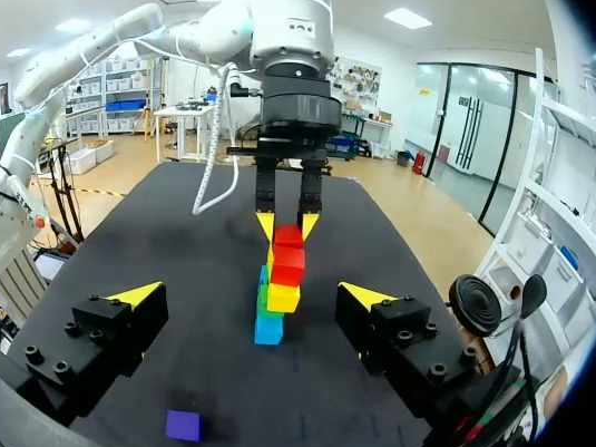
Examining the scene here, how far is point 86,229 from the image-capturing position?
50.48 inches

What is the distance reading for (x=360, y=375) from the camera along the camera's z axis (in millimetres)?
241

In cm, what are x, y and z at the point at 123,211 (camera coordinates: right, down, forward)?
(-37.7, -2.0, 41.0)

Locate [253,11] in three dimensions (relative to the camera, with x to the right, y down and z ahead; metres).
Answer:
(-0.039, -0.242, 0.185)

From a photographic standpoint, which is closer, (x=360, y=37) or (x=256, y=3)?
(x=256, y=3)

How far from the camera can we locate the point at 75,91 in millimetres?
1811

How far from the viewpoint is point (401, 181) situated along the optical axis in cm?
348.0

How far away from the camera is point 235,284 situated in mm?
334

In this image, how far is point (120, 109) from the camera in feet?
10.373

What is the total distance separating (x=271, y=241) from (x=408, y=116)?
5.263 m

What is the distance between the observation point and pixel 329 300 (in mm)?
343

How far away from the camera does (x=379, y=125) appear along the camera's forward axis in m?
4.381

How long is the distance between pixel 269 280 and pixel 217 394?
147 millimetres

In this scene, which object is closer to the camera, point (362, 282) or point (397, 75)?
point (362, 282)

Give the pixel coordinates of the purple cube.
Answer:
[183, 425]

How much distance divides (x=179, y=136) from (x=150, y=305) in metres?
3.147

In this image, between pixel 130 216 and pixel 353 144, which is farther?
pixel 353 144

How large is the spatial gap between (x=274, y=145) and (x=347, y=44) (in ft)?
15.408
